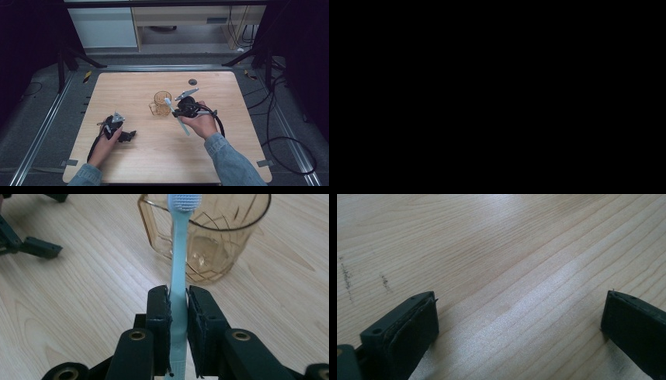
Q: Quick check: how far is the toothbrush at (178, 275) from the spot at (134, 201)?
a. 102 millimeters b. 69 millimeters c. 152 millimeters d. 227 millimeters
A: d
Q: The cup at (215, 233) is how far from the camera?
a. 99 millimeters b. 150 millimeters
A: b
Q: Please report the distance between the lens and the toothbrush at (178, 275).
a. 103 millimeters b. 148 millimeters c. 213 millimeters d. 71 millimeters
A: a
Q: Tell me the distance from the viewpoint to the spot at (28, 238).
a. 361 millimeters b. 223 millimeters
A: b
Q: Please estimate how far the spot at (41, 313) lies from the cup at (215, 233).
a. 304 millimeters b. 204 millimeters
A: b
Q: How far away from the viewer does the spot at (271, 287) sit?
a. 236 millimeters b. 394 millimeters
A: a
